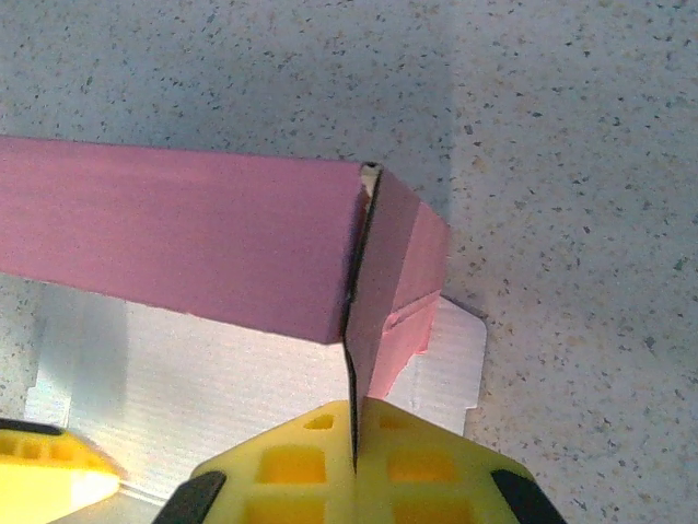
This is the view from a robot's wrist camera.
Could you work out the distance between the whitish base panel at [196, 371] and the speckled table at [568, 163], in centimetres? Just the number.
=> 19.8
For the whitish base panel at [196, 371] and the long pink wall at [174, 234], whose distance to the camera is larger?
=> whitish base panel
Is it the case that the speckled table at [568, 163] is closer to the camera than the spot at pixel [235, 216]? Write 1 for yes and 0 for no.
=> 0
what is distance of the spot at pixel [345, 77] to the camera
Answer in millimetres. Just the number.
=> 207
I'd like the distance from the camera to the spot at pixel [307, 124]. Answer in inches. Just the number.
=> 8.3
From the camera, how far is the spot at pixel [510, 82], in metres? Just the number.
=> 0.185
